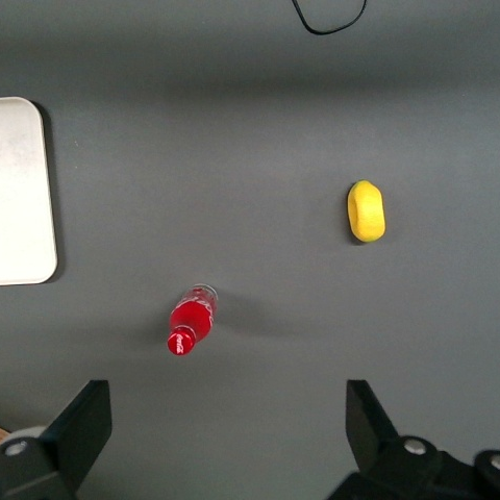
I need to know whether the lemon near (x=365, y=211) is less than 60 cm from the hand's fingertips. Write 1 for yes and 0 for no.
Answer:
1
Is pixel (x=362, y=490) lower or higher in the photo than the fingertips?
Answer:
Lower
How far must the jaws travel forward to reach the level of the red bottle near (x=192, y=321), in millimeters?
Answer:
300 mm
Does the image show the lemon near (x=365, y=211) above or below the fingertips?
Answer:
Above
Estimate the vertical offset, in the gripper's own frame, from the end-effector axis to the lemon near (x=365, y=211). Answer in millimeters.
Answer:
Up by 55 mm
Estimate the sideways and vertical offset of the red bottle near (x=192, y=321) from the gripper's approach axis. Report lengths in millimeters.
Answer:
Left by 57 mm / down by 67 mm
